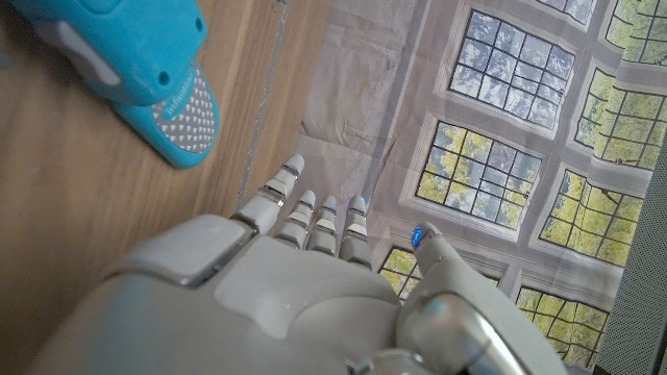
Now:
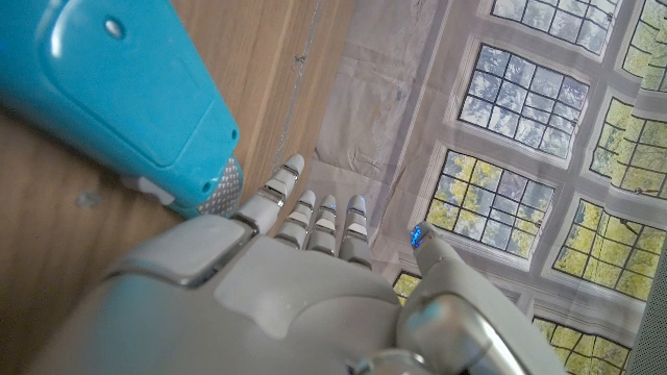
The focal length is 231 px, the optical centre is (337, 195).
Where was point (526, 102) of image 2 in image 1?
[516, 72]
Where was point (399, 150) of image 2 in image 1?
[389, 122]
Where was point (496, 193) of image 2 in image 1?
[486, 164]
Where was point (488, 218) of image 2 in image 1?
[478, 190]
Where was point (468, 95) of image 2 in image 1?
[458, 64]
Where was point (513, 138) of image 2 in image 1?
[503, 108]
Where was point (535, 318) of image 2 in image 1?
[522, 287]
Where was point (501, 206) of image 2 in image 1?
[491, 178]
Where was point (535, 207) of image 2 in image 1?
[523, 178]
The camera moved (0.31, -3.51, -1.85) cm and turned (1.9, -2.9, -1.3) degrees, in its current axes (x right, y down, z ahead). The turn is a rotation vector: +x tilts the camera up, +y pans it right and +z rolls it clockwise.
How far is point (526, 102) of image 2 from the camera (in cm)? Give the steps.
Same point in image 1: (516, 72)
Lens distortion: small, but non-square pixels can throw off triangulation
Depth by eye: about 52.8 cm
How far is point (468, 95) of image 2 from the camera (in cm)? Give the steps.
Same point in image 1: (458, 64)
Lens distortion: small, but non-square pixels can throw off triangulation
Depth by eye: about 52.6 cm
